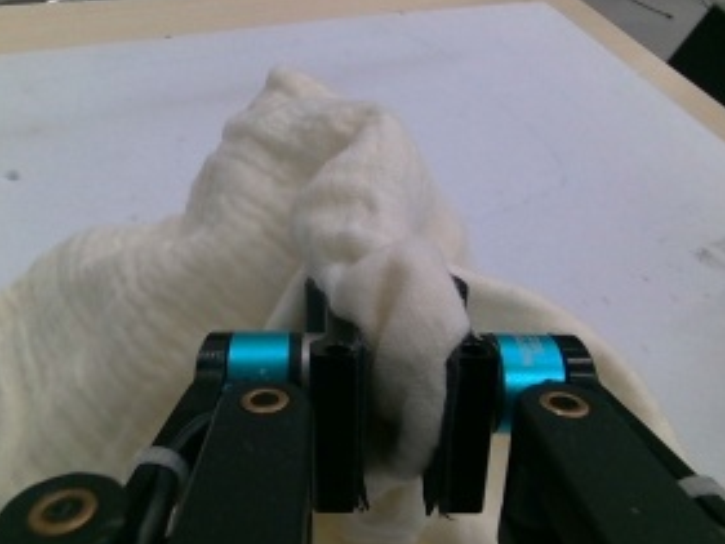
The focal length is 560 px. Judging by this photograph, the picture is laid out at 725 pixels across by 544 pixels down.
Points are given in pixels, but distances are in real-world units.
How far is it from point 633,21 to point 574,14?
6.661 ft

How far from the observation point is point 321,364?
0.082 metres

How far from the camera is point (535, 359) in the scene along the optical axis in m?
0.085

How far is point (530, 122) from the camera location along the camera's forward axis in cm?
44.1

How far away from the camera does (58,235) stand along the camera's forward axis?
0.234 m

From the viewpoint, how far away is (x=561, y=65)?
52.5cm

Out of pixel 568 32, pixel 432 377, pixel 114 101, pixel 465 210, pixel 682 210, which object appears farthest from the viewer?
pixel 568 32

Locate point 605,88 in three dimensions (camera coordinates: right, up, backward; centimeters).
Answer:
(21.7, 16.5, -52.1)

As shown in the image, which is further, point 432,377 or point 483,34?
point 483,34

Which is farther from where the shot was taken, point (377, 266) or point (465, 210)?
point (465, 210)

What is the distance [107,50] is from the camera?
32.4cm

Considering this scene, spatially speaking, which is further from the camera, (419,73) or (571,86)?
(571,86)

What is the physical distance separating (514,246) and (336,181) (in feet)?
0.807

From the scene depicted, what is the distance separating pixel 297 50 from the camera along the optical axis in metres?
0.401

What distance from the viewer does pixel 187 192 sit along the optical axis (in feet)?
0.897

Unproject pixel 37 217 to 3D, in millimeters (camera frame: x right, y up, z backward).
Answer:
(-144, 24, -237)

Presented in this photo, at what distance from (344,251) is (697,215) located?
410mm

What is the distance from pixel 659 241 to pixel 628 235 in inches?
1.00

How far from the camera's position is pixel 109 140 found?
279mm

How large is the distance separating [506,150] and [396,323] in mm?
345

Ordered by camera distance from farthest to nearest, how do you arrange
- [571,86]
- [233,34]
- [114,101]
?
[571,86]
[233,34]
[114,101]

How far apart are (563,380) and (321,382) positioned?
35 millimetres

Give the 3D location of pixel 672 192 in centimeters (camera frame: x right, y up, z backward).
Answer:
(23.1, 6.0, -43.4)
